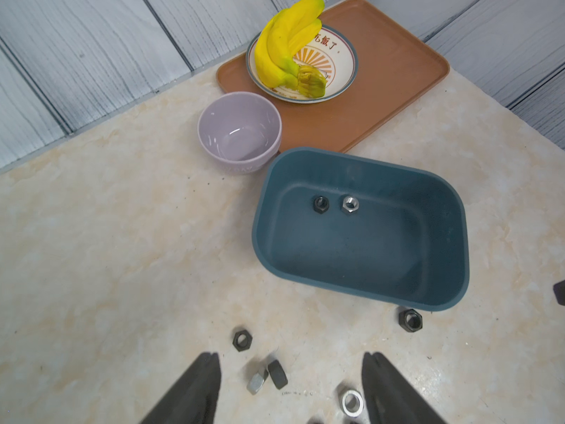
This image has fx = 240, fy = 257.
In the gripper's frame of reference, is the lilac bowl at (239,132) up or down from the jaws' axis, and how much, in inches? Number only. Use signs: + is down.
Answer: -1.6
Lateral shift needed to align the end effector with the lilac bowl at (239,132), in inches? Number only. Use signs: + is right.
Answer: -2.7
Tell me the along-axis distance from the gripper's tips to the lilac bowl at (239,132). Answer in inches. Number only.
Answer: 12.7
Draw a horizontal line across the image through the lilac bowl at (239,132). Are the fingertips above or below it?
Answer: below
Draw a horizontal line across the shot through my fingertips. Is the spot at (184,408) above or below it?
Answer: below
